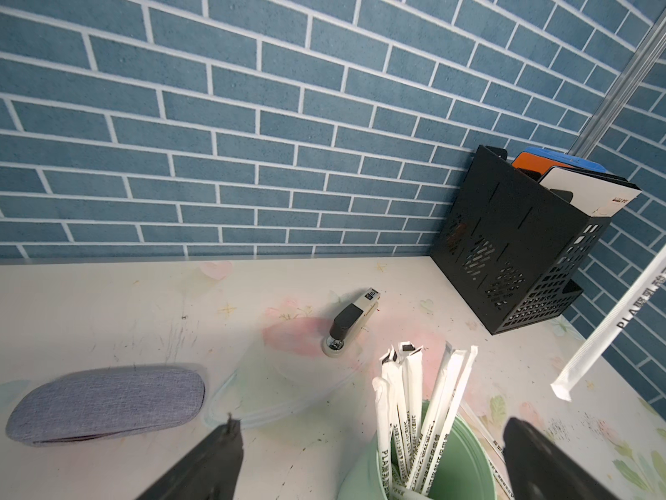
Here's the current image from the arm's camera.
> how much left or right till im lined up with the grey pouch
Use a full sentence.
Measured left/right from the fingertips, the grey pouch sits 27.5 cm to the left.
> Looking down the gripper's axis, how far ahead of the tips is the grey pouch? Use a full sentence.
Looking down the gripper's axis, the fingertips are behind the grey pouch by 15.0 cm.
